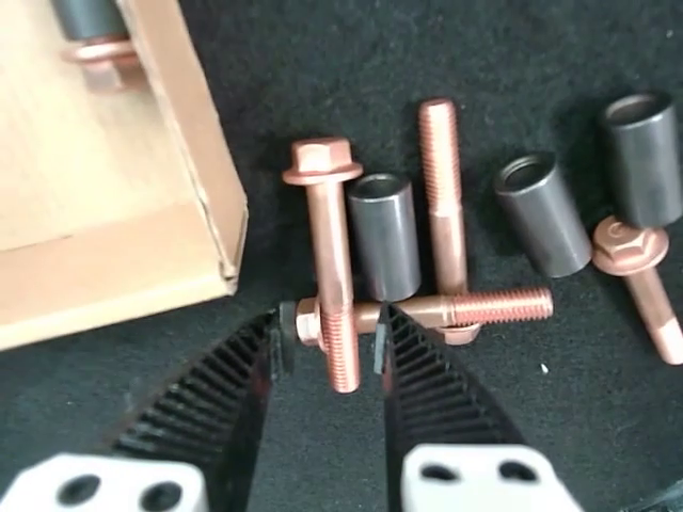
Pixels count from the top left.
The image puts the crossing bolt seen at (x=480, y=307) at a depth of 144 millimetres.
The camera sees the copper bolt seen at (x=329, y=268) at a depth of 134 millimetres.
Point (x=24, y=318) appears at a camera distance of 113 millimetres.
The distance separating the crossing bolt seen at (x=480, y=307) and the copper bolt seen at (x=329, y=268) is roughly 47 millimetres.
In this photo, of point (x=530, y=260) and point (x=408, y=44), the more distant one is point (x=530, y=260).
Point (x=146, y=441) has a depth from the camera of 79 millimetres.
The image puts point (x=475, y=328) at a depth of 151 millimetres.
